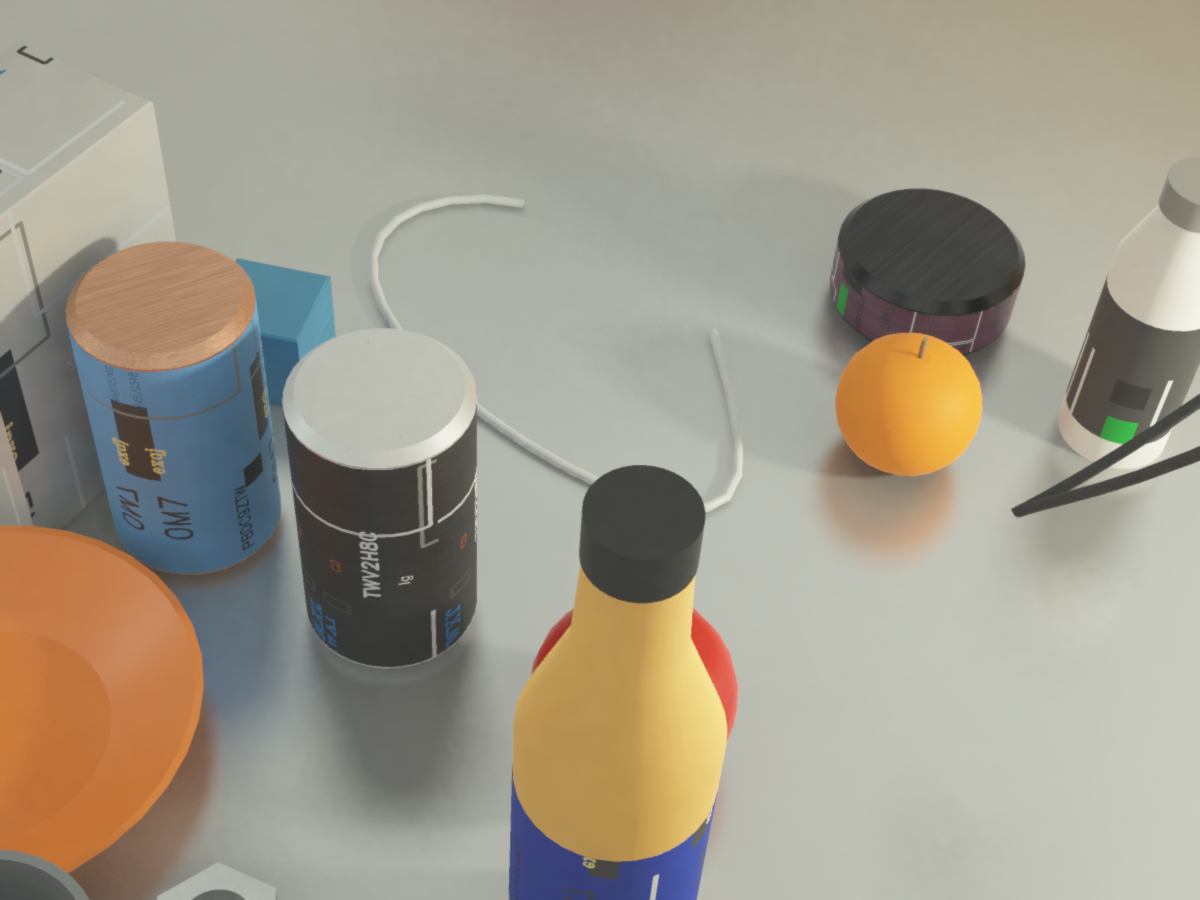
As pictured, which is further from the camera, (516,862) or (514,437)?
(514,437)

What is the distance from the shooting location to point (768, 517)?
732 millimetres

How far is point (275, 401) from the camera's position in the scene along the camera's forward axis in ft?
2.484

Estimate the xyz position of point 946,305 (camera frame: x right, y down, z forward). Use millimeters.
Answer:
(152, -63, 774)

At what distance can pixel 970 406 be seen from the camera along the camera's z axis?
2.362 ft

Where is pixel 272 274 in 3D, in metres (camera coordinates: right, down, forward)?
(-0.139, -0.075, 0.753)

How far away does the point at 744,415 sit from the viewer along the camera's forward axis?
77.0 centimetres

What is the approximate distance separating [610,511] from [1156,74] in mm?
646

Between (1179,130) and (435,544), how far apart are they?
0.511 meters

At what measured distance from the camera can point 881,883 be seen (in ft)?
2.038

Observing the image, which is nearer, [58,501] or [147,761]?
[147,761]

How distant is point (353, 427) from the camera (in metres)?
0.588

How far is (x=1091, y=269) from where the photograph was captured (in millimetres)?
846

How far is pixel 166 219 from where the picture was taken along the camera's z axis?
2.237ft

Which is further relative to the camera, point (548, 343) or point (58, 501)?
point (548, 343)

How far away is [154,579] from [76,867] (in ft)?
0.394

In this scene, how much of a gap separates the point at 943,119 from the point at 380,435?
1.475ft
